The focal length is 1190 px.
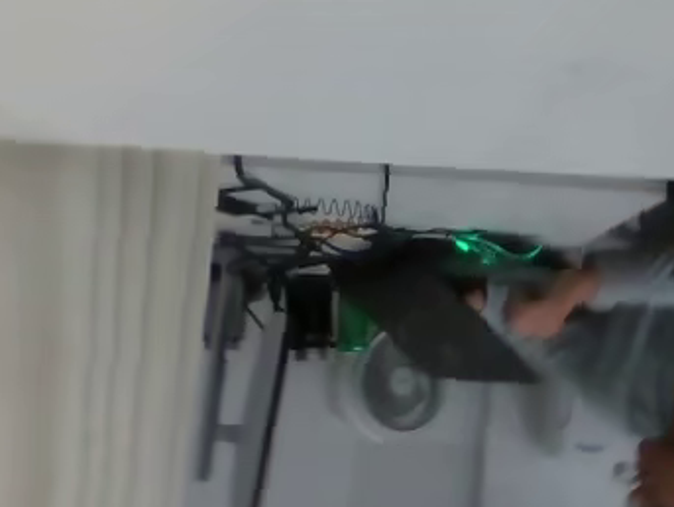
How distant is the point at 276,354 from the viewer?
1810mm

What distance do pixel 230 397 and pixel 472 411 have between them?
1.096 meters

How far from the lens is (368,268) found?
187.8 cm

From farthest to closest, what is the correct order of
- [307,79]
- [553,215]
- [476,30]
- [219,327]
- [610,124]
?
[219,327] > [553,215] > [610,124] > [307,79] > [476,30]

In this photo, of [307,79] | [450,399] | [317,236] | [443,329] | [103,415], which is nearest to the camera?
[307,79]

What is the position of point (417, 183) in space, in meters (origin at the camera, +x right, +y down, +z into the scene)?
(0.083, -0.072, 1.243)

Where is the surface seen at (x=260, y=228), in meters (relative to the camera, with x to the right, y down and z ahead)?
(-0.103, -0.033, 1.613)

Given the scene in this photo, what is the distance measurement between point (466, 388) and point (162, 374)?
242.9 centimetres

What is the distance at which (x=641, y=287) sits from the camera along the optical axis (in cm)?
172.9

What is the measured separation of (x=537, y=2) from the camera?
1.358 feet

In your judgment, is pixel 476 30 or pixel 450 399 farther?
pixel 450 399

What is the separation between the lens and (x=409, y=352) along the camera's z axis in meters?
1.968

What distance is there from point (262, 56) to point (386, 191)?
0.813 m

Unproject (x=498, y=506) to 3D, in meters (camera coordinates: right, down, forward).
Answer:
(0.432, 0.678, 3.156)

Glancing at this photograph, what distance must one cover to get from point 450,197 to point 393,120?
0.739 metres

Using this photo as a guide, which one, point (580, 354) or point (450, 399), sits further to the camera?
point (450, 399)

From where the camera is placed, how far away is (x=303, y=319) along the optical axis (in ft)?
7.519

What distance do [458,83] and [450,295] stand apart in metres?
1.255

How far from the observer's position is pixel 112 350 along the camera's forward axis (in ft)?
2.486

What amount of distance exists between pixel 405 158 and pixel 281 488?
100.56 inches

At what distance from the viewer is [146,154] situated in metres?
0.751

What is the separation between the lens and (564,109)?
55.4cm

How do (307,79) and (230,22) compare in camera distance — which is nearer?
(230,22)
